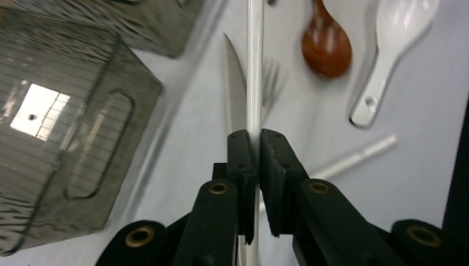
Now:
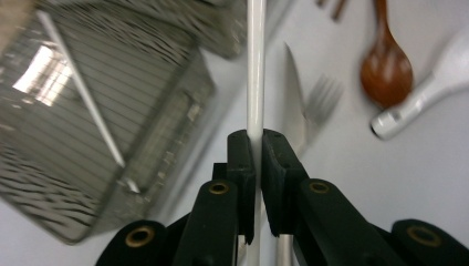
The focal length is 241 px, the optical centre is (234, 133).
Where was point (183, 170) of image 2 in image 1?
[139, 171]
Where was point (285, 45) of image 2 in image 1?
[226, 37]
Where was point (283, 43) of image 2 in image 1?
[223, 35]
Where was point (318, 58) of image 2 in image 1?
hidden
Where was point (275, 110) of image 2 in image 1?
[223, 99]
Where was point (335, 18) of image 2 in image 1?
[270, 1]
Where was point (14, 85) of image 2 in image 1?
out of view
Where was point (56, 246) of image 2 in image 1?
out of view
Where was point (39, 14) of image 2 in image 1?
out of view
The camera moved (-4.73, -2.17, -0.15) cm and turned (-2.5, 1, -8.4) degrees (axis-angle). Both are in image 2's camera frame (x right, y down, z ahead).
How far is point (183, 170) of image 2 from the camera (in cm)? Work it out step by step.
Match in image 1: (139, 171)
Lens distortion: small
With the camera's turn undone = (139, 171) rotated by (2.5, -1, 8.4) degrees = (131, 146)
Parallax in x = 131 − 183 = -52 px
Pixels from centre = 131 − 234 = -103 px
Depth = (focal length × move right − pixels from centre × move ahead) / parallax = (241 × (-4.73) − (-103) × (-0.15)) / (-52) = (-1139.93 − 15.45) / (-52) = -1155.38 / (-52) = 22.2 cm
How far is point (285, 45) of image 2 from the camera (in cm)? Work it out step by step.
Match in image 1: (226, 37)
Lens distortion: small
With the camera's turn undone = (226, 37) rotated by (2.5, -1, 8.4) degrees = (237, 24)
Parallax in x = 237 − 285 = -48 px
Pixels from centre = 237 − 234 = 3 px
Depth = (focal length × move right − pixels from centre × move ahead) / parallax = (241 × (-4.73) − 3 × (-0.15)) / (-48) = (-1139.93 − (-0.45)) / (-48) = -1139.48 / (-48) = 23.7 cm
